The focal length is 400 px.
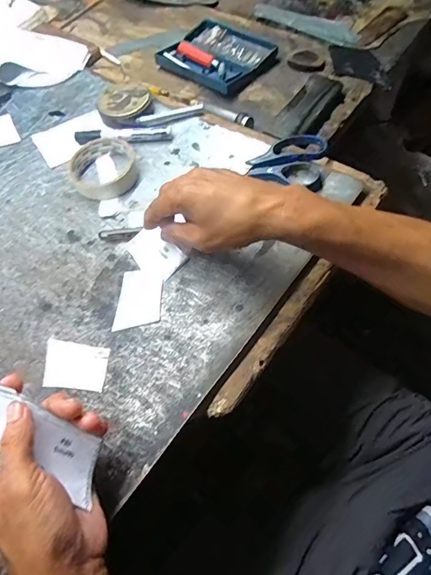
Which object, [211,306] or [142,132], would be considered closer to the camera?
[211,306]

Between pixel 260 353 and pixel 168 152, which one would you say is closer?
pixel 260 353

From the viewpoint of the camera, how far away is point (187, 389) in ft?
1.18

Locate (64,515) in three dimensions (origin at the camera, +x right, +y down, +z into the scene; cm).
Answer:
(-9.5, 14.4, 24.9)

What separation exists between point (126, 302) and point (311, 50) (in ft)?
1.68

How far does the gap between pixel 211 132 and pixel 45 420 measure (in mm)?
400

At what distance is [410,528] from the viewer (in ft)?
1.30

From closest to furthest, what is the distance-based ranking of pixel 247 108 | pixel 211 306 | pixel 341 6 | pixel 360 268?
pixel 360 268 < pixel 211 306 < pixel 247 108 < pixel 341 6

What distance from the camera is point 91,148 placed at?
515 millimetres

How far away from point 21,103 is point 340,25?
0.56 m

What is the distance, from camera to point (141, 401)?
1.181ft

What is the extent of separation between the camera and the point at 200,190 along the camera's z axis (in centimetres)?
33.5

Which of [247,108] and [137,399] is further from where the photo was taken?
[247,108]

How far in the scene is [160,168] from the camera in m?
0.51

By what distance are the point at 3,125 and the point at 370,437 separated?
66.5 cm

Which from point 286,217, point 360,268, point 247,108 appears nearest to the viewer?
point 286,217

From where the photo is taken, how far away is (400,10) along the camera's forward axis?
70.7 centimetres

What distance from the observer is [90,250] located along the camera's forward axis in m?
0.45

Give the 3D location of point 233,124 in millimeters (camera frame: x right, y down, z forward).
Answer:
(24, -219, 530)

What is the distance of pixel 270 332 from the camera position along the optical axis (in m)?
0.38

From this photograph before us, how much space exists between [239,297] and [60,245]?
0.22 metres

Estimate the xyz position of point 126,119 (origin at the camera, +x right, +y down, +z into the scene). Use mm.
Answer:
(-120, -226, 534)

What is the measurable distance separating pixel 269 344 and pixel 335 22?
637 millimetres
